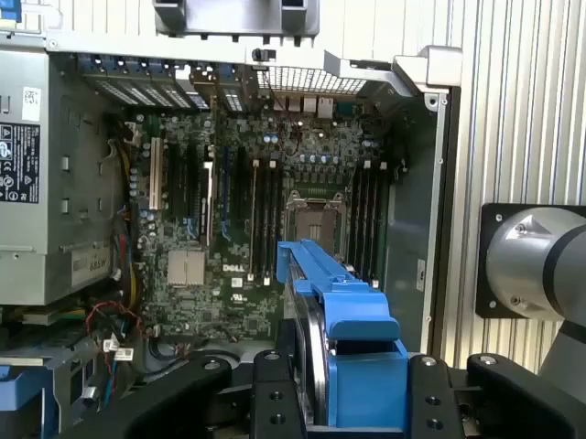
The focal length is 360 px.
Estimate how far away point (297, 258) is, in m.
0.18
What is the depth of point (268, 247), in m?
0.45
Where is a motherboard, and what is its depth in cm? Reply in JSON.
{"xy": [226, 185], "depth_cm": 43.7}
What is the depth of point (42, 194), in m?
0.29
